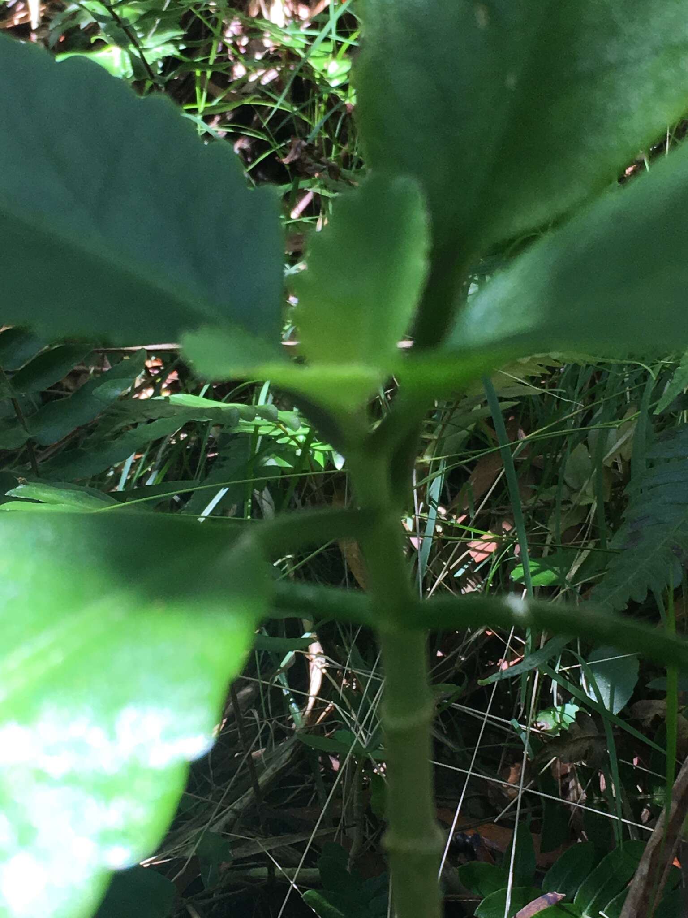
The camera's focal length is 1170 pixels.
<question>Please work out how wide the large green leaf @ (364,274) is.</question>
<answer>23mm</answer>
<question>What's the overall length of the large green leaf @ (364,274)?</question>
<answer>38mm</answer>
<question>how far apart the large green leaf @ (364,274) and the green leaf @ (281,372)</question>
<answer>39mm</answer>
